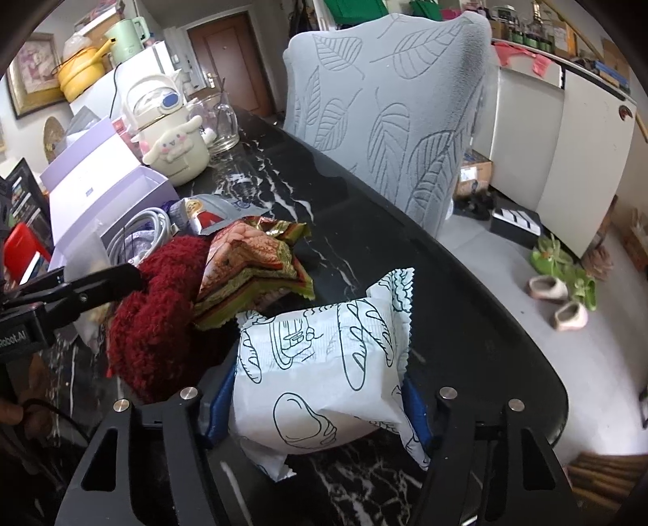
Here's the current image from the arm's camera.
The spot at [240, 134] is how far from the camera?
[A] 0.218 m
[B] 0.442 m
B
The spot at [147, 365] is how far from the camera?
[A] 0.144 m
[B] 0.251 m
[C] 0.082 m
C
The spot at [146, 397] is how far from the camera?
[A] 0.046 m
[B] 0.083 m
B
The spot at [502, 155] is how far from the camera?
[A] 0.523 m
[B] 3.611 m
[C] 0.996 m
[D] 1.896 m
C
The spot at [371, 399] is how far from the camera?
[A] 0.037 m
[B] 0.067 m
B
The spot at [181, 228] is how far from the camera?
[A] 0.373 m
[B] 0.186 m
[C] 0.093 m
B
